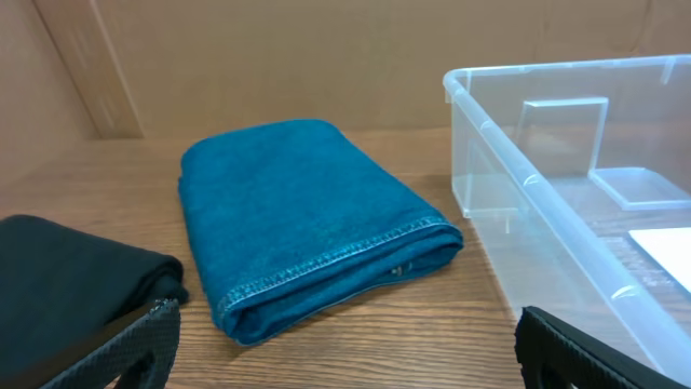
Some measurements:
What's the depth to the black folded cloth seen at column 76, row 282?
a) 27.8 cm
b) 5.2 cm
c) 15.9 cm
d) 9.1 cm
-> a) 27.8 cm
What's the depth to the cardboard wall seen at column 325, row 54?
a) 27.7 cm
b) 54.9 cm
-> b) 54.9 cm
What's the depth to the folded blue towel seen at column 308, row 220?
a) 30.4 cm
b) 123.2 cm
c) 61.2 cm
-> a) 30.4 cm
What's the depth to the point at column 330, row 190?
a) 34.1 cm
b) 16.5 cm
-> a) 34.1 cm
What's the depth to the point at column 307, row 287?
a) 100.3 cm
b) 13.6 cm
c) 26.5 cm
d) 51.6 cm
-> c) 26.5 cm
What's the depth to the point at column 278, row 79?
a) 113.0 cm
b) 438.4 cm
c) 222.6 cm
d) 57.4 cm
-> d) 57.4 cm
